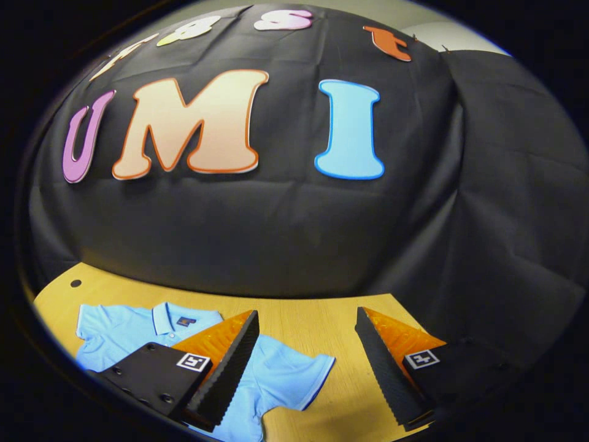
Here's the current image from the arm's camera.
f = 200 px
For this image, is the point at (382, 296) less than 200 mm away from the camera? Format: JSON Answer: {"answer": false}
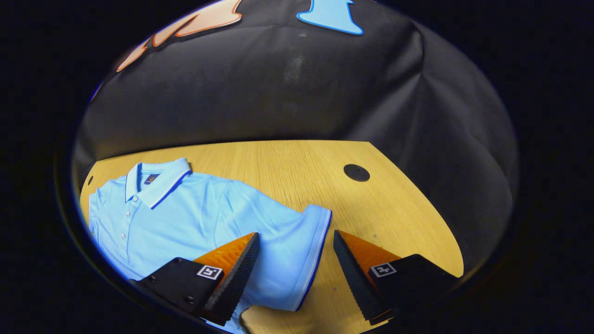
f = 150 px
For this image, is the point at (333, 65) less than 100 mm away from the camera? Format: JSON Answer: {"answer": false}
